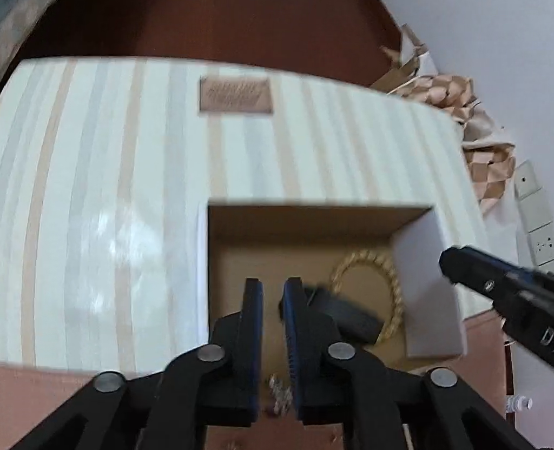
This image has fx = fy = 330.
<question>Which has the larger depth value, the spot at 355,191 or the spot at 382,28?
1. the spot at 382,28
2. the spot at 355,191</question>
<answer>1.</answer>
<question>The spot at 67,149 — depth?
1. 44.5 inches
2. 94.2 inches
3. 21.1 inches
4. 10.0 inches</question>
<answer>4.</answer>
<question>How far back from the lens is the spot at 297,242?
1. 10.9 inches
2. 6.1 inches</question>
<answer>1.</answer>
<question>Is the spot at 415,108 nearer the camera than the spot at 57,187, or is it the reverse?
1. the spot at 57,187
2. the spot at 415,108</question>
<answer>1.</answer>
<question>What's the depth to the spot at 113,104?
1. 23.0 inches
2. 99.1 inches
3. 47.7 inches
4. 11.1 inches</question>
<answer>4.</answer>
